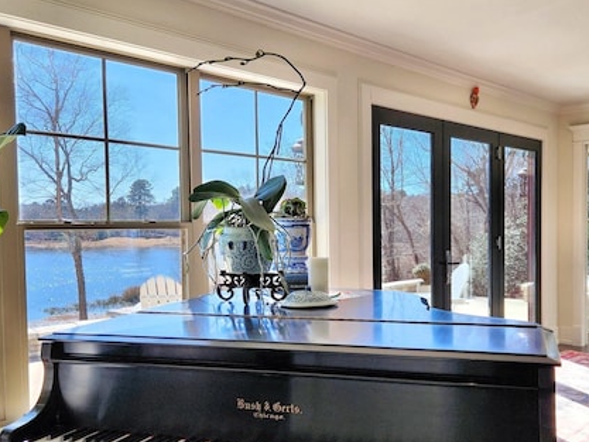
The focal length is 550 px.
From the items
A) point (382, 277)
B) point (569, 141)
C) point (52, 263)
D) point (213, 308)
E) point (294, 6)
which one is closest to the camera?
point (213, 308)

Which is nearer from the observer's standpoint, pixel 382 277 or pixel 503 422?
pixel 503 422

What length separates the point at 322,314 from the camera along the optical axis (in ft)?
6.18

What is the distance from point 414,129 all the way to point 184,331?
3.05 metres

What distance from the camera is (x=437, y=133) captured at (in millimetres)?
4365

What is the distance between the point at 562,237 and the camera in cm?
575

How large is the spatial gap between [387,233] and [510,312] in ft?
6.38

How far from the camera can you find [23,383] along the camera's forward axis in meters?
2.35

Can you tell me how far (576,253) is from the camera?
567 centimetres

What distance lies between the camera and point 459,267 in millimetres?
4580

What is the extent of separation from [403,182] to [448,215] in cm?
61

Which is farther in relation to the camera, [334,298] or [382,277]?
[382,277]

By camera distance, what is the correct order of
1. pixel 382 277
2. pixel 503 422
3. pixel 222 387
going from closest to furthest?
pixel 503 422 < pixel 222 387 < pixel 382 277

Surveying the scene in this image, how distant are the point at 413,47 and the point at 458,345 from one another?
9.66ft

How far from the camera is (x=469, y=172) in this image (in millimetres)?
4715

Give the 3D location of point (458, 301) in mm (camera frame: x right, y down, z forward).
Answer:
(1395, 687, 4598)

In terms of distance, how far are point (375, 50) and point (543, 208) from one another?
281 cm

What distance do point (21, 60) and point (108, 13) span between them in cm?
43

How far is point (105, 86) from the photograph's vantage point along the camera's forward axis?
2.66m

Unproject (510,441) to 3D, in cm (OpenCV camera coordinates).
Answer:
(47, 48, 116)

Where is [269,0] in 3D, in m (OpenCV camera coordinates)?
(-0.13, -1.18, 3.01)

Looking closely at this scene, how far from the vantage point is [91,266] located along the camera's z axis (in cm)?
258

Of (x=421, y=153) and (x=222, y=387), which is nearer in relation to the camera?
(x=222, y=387)
